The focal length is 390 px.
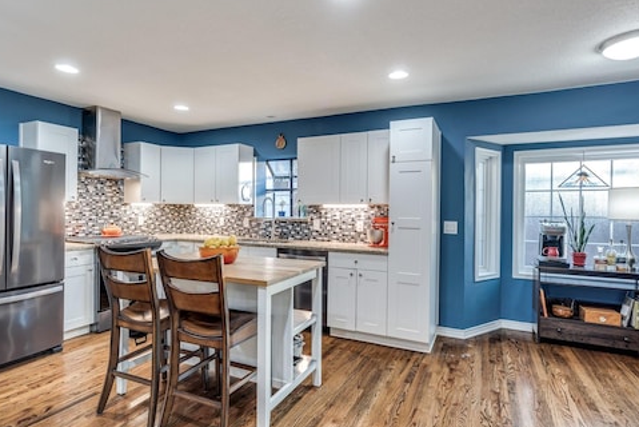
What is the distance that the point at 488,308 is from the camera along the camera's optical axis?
4.35 meters

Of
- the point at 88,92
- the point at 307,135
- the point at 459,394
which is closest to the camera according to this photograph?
the point at 459,394

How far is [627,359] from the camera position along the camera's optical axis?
3.57 metres

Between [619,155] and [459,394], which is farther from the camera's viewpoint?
[619,155]

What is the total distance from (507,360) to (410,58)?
2.71m

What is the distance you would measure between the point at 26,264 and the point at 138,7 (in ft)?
7.64

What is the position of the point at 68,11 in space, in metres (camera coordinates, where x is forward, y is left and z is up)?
(2.19, 1.47, 1.18)

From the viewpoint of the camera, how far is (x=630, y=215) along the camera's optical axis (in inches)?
147

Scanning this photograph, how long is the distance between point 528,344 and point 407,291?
135 cm

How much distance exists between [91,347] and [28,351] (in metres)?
0.50

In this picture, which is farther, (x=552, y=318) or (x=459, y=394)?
(x=552, y=318)

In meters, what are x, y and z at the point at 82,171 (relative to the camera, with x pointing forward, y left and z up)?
(4.26, 2.69, 0.48)

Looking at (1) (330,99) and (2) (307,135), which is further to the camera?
(2) (307,135)

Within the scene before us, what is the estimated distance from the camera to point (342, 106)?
14.1 ft

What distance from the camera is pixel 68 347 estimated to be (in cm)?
351

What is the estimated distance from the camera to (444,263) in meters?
4.14

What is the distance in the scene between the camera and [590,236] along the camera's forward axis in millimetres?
4196

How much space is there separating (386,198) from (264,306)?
7.68ft

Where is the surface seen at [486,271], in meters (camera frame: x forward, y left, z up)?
(4.39, -1.85, -0.64)

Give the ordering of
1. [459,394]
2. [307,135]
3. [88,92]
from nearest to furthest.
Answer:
[459,394] < [88,92] < [307,135]

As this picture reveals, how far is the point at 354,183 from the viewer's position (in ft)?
14.1

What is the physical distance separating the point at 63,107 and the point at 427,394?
182 inches

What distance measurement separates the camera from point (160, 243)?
15.1 feet
